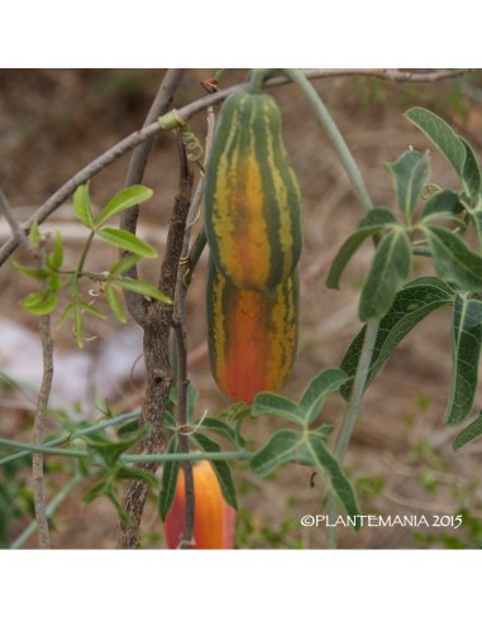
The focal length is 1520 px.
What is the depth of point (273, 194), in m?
0.815
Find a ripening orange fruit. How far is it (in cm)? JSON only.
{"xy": [204, 512], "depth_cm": 104.2}
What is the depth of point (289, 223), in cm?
82.1
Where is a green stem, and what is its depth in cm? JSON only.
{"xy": [352, 416], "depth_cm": 85.0}
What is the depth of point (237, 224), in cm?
81.9
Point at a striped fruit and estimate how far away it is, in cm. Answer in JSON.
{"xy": [251, 196], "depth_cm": 81.4}
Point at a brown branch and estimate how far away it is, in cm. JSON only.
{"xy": [156, 360], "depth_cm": 94.4}
